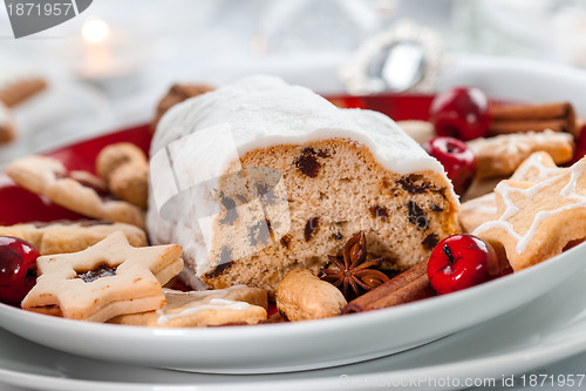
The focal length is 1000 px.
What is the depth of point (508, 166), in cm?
44.4
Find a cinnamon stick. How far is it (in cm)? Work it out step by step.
Position in the image: (395, 291)
Opposite edges: (342, 312), (427, 277)
Size in the image = √((427 - 342)² + (312 - 277)²) = 92 px
Actual size ≈ 3.3 cm
Depth = focal length · actual size / size in the image = 1000 · 3.3 / 92 = 35.9 cm
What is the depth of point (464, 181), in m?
0.441
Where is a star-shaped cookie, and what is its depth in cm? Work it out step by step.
Position in the image: (104, 280)
Opposite edges: (25, 297), (182, 265)
Size in the image = √((182 - 25)² + (297 - 265)²) = 160 px
Actual size ≈ 5.7 cm
Depth = focal length · actual size / size in the image = 1000 · 5.7 / 160 = 35.6 cm
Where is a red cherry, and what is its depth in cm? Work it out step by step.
Position in the image: (463, 263)
Opposite edges: (428, 269), (508, 264)
Size in the image = √((508 - 428)² + (269 - 264)²) = 80 px
Actual size ≈ 2.8 cm
Depth = focal length · actual size / size in the image = 1000 · 2.8 / 80 = 35.0 cm
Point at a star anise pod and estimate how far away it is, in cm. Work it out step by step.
Position in the image: (354, 269)
Opposite edges: (347, 300), (362, 231)
Size in the image = √((362 - 347)² + (300 - 231)²) = 71 px
Actual size ≈ 2.7 cm
Depth = focal length · actual size / size in the image = 1000 · 2.7 / 71 = 38.0 cm
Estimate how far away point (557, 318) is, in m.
0.349
